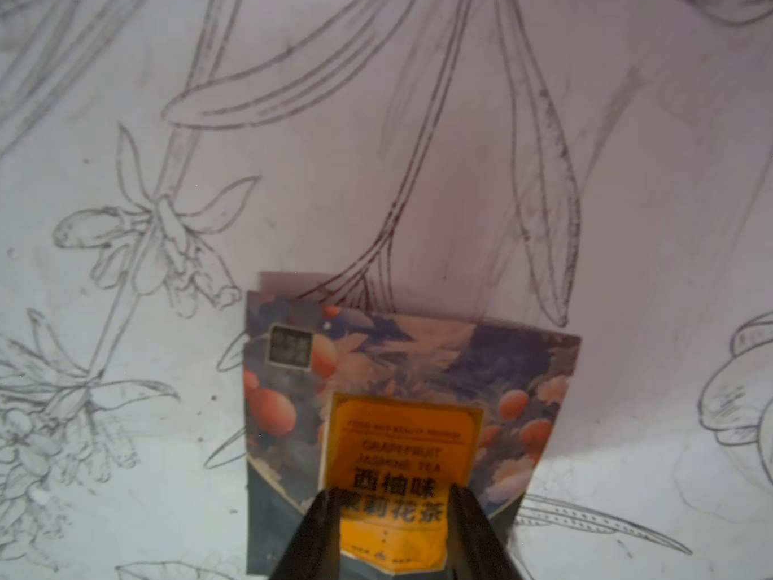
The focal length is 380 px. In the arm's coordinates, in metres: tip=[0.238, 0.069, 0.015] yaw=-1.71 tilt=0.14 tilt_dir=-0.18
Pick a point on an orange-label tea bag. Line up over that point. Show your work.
Orange-label tea bag: at (401, 447)
Going straight down, the gripper lands at: (395, 513)
Gap right in the picture ≈ 0.001 m
Gap up in the picture ≈ 0.018 m
Picture right, in the arm's axes = (cos(yaw), sin(yaw)) = (cos(-1.71), sin(-1.71)) = (-0.139, -0.990)
Picture up, in the arm's axes = (-sin(yaw), cos(yaw)) = (0.990, -0.139)
Move = gap right · picture right + gap up · picture up = 0.001 · (-0.139, -0.990) + 0.018 · (0.990, -0.139) = (0.018, -0.003) m
Goal = tip + move = (0.238, 0.069) + (0.018, -0.003) = (0.256, 0.066) m
Distance to move = √(0.018² + (-0.003)²) = 0.018 m
Lined up already (within 0.02 m)? 0.018 < 0.02, so yes
